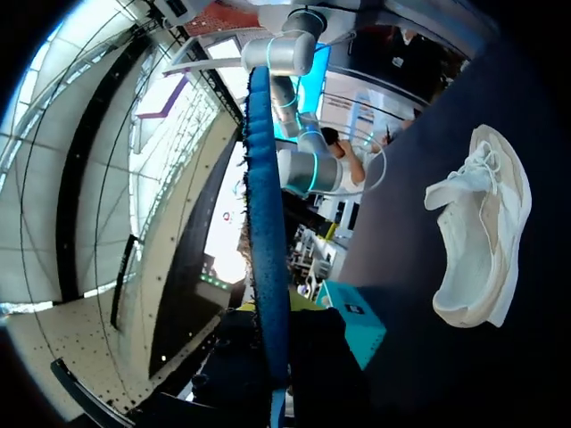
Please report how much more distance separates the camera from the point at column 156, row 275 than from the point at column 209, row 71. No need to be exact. Roughly 1.2 m
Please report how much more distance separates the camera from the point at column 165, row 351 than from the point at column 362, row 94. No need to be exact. Roughly 2.7 m
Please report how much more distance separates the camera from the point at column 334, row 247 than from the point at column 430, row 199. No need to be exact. Roughly 2.7 m
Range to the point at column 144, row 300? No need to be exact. Roughly 4.3 m
